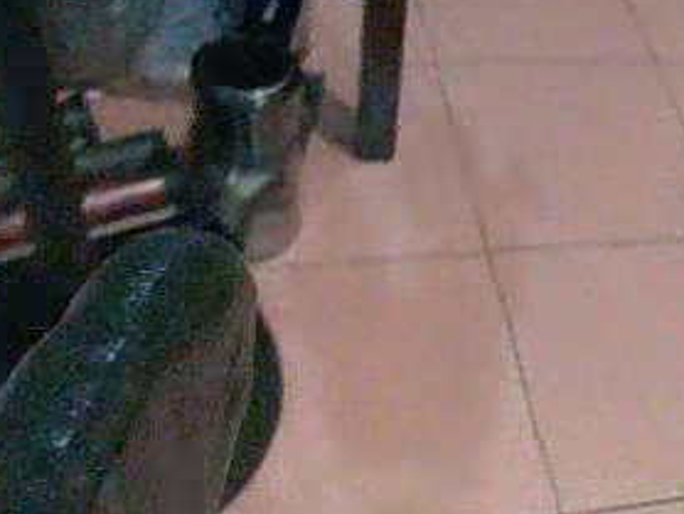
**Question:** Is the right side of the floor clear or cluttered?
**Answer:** Clear

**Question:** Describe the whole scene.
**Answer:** The photo is a blurry, grainy view looking down at a pinkish tiled floor with dark grout lines. A large, dark, rounded object with shiny spots fills the lower left, with other dark items and a red and white striped piece above it. A dark post comes down from the top edge, and the right side shows only bare tiles.

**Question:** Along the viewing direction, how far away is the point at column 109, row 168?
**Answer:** ~93.0 cm.

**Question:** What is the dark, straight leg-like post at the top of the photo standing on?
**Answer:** The tiled floor

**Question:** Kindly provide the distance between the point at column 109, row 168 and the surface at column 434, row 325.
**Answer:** ~32.2 cm.

